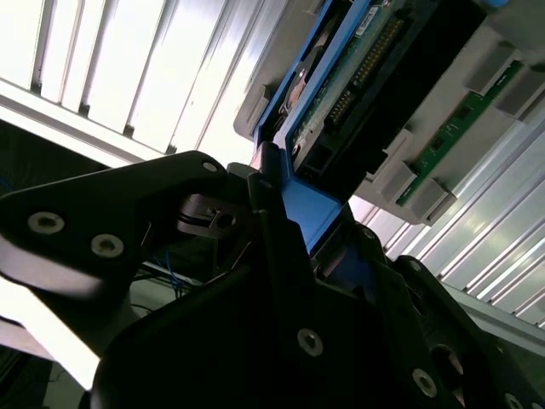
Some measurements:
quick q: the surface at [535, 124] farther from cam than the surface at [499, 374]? Yes.
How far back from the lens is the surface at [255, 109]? 27.3 cm.
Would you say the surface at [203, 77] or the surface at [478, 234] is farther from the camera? The surface at [478, 234].
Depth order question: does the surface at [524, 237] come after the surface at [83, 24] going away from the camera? Yes.
